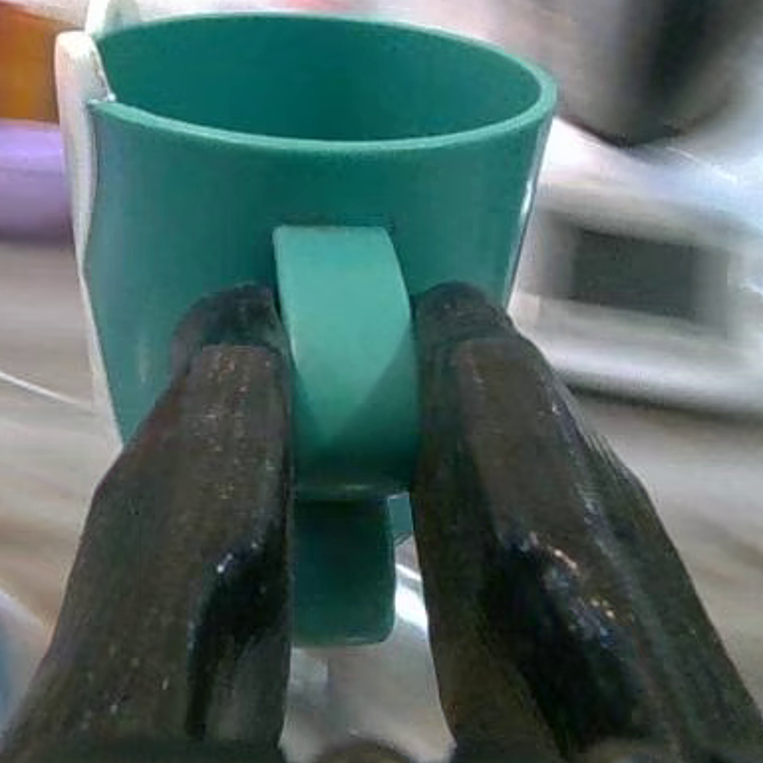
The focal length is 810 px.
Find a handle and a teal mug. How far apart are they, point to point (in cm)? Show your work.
Handle: at (342, 287), depth ≈ 8.8 cm
Teal mug: at (342, 163), depth ≈ 9.3 cm
Gap in the image plane ≈ 1.4 cm
Depth gap = 9.3 − 8.8 = 0.5 cm
Straight-line distance = √(gap in the image plane² + depth gap²) = √(1.4² + 0.5²) = 1.5 cm
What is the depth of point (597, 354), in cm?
41.4
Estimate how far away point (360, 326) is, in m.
0.085
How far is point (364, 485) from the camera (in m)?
0.082
